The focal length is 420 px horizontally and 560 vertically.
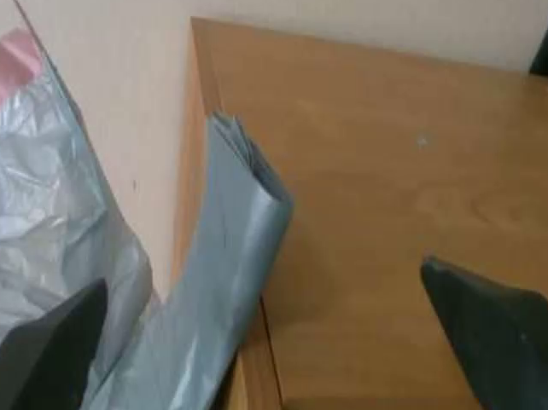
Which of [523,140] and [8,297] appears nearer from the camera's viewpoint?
[8,297]

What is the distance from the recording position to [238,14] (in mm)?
410

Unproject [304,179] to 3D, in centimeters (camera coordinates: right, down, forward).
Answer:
(1.6, -1.0, 23.6)

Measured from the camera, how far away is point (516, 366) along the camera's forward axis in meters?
0.093

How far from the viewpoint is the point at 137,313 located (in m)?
0.202

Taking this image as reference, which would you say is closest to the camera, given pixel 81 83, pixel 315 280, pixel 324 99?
pixel 315 280

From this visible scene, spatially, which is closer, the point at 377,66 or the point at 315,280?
the point at 315,280

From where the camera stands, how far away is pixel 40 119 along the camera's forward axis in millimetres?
208

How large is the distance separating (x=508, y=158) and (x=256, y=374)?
0.866 ft

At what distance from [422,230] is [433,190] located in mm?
41

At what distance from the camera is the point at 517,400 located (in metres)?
0.093

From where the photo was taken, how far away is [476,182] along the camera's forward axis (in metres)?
0.283

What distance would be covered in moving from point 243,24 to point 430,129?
0.195m

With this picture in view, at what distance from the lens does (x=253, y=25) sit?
0.417m

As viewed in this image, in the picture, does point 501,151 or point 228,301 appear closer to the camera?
point 228,301

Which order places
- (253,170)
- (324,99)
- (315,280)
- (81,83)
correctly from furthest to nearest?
(81,83)
(324,99)
(315,280)
(253,170)

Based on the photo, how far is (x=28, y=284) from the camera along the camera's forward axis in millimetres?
189

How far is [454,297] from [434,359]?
58mm

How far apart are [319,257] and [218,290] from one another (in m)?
0.060

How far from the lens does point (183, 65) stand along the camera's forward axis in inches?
16.43

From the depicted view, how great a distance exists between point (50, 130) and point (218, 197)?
0.113 m

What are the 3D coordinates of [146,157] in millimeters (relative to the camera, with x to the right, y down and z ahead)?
(-139, -39, 448)

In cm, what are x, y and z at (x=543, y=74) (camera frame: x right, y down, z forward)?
(31.0, -11.2, 52.1)
